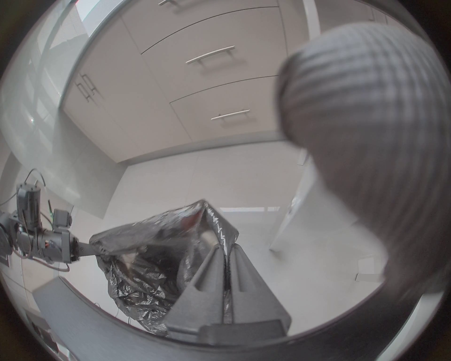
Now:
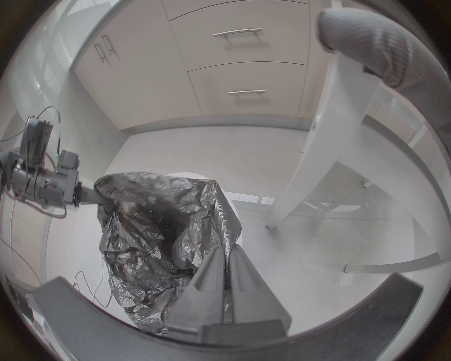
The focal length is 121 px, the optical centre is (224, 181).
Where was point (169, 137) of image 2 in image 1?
[164, 167]
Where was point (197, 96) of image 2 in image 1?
[184, 125]
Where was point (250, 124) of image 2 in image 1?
[242, 143]
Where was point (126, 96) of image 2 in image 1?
[116, 132]
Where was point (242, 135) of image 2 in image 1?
[235, 156]
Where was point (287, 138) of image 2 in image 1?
[281, 151]
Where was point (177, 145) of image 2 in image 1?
[173, 174]
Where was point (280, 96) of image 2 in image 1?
[266, 112]
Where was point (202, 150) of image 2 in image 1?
[198, 177]
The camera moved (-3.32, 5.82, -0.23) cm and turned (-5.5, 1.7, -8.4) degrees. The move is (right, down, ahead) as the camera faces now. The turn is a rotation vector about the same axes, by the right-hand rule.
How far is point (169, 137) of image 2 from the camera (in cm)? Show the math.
Same point in image 1: (164, 167)
Lens distortion: too large to triangulate
Depth by eye ≈ 71.1 cm
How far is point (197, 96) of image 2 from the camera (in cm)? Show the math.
Same point in image 1: (184, 125)
Lens distortion: too large to triangulate
Depth by eye ≈ 48.0 cm
